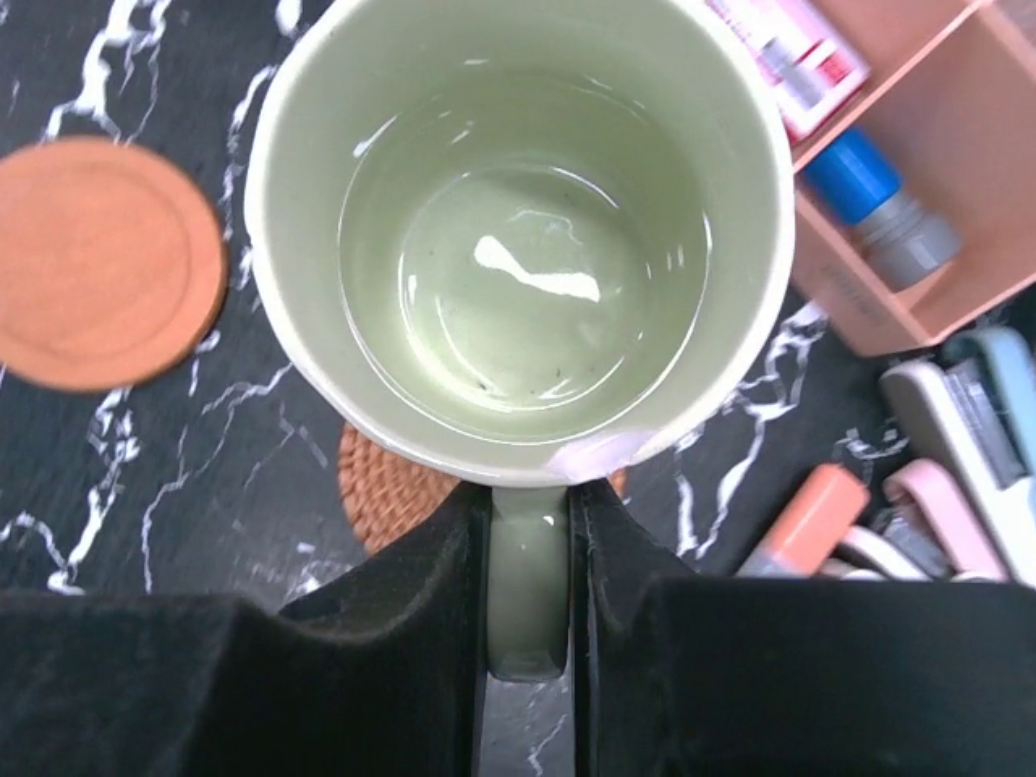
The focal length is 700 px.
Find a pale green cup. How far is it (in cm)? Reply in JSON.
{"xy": [518, 190], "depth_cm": 14.8}
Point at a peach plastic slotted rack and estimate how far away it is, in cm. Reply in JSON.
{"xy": [1009, 161], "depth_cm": 24.4}
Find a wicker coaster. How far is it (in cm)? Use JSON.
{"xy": [394, 489], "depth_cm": 25.8}
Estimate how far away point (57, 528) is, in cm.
24.3
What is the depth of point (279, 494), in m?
0.26
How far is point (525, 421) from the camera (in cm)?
14.0
